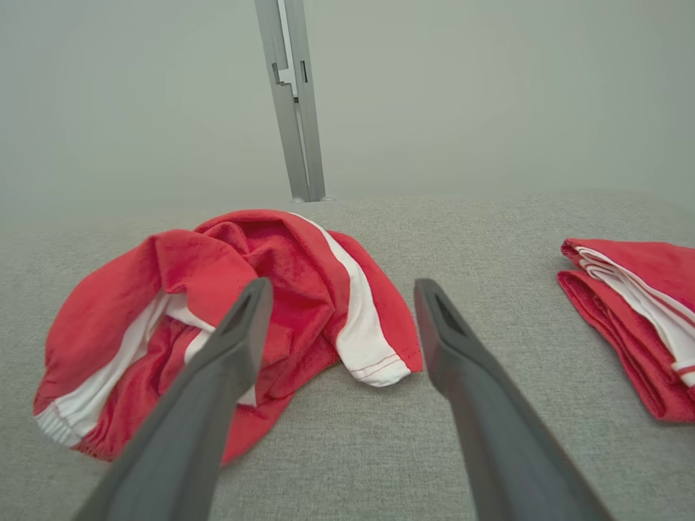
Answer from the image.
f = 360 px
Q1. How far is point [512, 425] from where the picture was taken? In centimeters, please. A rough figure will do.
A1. Point [512, 425] sits about 6 cm away.

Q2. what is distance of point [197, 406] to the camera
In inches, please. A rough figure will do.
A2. About 3 in.

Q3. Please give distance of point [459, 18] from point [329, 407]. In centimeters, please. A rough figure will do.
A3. Estimated: 63 cm.

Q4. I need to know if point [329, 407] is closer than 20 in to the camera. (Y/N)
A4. Y.

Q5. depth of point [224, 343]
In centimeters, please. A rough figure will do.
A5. Close to 8 cm.

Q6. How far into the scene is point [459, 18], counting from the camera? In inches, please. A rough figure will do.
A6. About 23 in.

